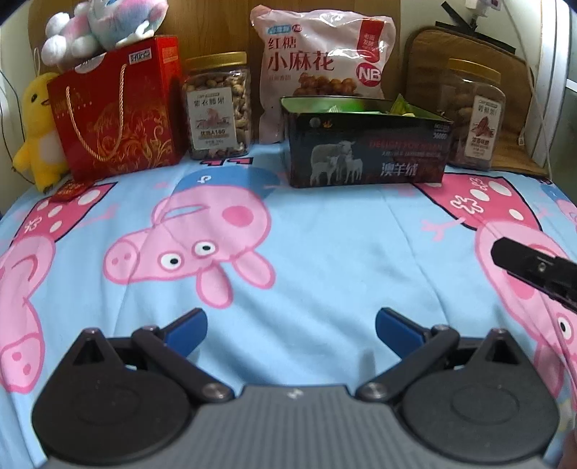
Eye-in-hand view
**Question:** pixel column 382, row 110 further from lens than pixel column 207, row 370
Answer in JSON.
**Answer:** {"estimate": true}

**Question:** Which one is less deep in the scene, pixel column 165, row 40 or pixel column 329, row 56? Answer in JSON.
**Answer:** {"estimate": "pixel column 165, row 40"}

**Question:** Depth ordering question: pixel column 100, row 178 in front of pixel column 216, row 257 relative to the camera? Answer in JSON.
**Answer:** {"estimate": false}

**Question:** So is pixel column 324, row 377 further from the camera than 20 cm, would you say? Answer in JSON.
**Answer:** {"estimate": false}

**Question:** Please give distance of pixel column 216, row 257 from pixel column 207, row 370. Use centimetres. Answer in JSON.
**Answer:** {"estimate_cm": 9.2}

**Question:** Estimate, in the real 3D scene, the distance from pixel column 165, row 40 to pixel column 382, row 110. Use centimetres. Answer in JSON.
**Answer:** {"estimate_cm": 32.9}

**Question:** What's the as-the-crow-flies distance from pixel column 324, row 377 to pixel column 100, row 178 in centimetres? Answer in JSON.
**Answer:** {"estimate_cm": 42.3}

